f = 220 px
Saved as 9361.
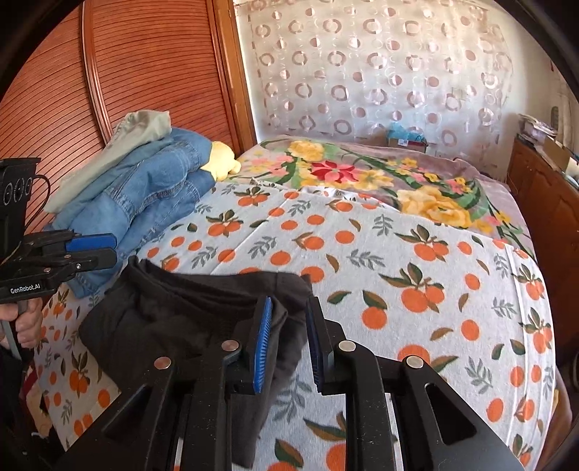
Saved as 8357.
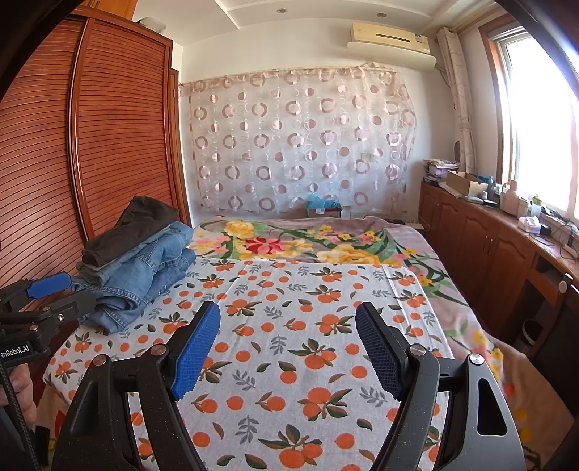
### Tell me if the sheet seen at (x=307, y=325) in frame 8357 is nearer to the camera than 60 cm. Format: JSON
{"answer": true}

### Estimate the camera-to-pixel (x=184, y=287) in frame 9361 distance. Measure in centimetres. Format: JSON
{"answer_cm": 19.0}

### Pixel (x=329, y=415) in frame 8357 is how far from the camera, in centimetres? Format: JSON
{"answer_cm": 22.9}

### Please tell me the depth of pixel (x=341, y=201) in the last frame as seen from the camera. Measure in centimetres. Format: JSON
{"answer_cm": 209.2}

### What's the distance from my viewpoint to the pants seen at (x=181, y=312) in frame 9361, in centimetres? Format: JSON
{"answer_cm": 16.4}

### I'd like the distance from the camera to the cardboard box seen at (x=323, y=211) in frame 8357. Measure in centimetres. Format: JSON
{"answer_cm": 195.7}

